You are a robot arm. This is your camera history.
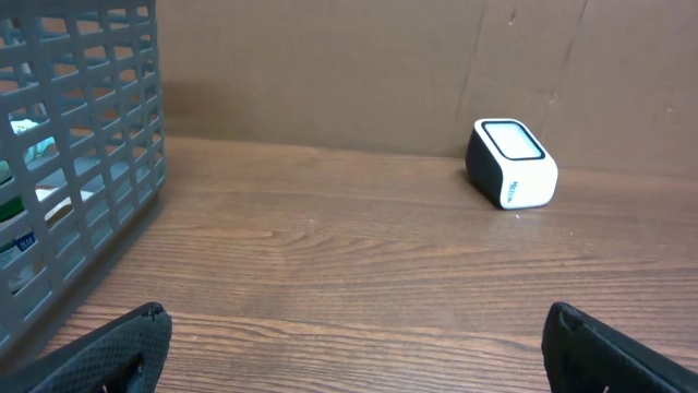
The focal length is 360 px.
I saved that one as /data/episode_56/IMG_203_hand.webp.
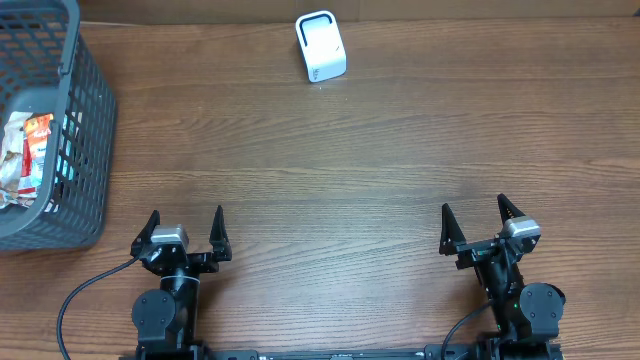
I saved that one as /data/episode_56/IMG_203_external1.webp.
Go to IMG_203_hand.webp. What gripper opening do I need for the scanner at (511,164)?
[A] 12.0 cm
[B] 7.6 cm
A
